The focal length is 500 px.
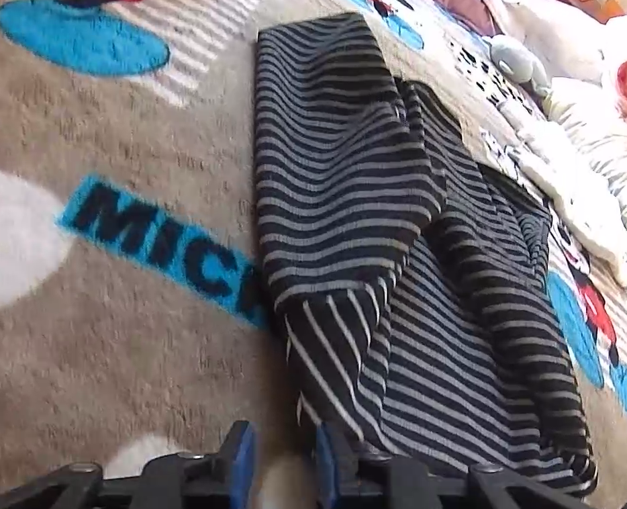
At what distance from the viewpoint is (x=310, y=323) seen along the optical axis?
0.212m

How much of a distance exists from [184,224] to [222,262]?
2.5 centimetres

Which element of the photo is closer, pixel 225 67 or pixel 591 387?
pixel 225 67

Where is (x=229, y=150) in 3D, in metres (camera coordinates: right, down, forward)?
(-0.046, -0.059, 0.274)

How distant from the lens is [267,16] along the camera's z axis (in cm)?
42.9

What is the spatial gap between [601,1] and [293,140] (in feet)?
6.261

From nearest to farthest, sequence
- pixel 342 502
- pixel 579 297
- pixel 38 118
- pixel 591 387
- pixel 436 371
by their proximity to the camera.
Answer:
1. pixel 342 502
2. pixel 38 118
3. pixel 436 371
4. pixel 591 387
5. pixel 579 297

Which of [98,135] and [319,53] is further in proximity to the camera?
[319,53]

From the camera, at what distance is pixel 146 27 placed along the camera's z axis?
30.5 cm

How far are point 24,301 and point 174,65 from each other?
0.632ft

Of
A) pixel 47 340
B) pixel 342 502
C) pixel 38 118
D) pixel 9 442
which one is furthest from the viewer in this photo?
pixel 38 118

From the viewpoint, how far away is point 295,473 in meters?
0.185

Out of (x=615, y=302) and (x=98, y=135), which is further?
(x=615, y=302)

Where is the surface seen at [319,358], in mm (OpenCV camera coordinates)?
(3, 43, 205)

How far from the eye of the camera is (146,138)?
242 mm

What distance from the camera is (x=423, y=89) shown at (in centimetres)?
41.6

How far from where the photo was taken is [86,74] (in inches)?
9.65

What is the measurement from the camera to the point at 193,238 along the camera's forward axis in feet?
0.727

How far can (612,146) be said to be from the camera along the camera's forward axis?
2.927ft

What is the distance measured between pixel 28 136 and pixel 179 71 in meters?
0.120

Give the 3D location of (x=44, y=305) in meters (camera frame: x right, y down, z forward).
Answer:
(-0.097, 0.016, 0.162)

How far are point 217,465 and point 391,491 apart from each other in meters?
0.039

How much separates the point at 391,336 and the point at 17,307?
0.578 feet
